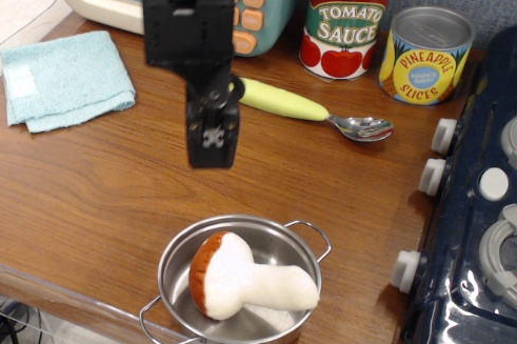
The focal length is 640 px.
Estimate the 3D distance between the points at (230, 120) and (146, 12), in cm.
6.9
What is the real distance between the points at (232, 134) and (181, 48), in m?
0.052
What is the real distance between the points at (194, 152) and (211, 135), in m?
0.025
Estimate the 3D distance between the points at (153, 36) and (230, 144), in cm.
7.1
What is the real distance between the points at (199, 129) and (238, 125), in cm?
2.1
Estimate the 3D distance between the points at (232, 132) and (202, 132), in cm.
1.6
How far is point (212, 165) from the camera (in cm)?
37.2
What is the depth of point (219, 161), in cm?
37.0
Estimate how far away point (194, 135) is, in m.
0.343
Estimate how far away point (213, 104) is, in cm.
31.6
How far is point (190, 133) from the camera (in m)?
0.342
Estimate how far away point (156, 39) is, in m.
0.330
